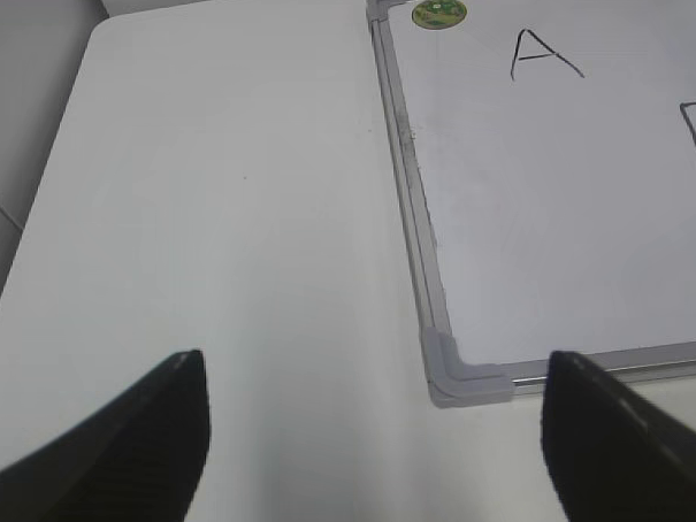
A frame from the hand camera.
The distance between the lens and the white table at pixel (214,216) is 47 centimetres.
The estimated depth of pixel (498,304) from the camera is 38 centimetres.
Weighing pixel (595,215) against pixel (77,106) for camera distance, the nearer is pixel (595,215).
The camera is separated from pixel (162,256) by 45 centimetres.
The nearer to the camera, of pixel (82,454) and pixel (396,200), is pixel (82,454).
